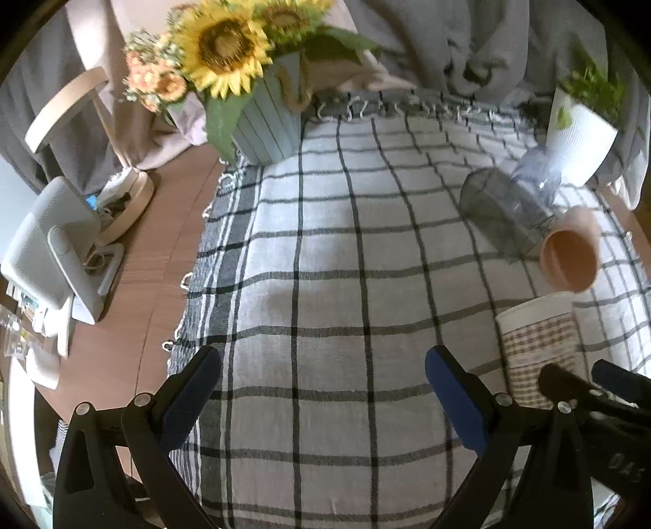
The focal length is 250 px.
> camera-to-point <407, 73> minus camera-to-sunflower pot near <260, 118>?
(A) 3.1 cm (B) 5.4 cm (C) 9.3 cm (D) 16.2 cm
(C) 9.3 cm
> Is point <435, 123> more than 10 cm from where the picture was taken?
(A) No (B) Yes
(B) Yes
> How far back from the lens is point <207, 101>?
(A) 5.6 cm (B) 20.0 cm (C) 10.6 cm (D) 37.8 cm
(B) 20.0 cm
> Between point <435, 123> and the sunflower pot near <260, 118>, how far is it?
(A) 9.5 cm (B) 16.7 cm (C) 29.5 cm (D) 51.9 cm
(C) 29.5 cm
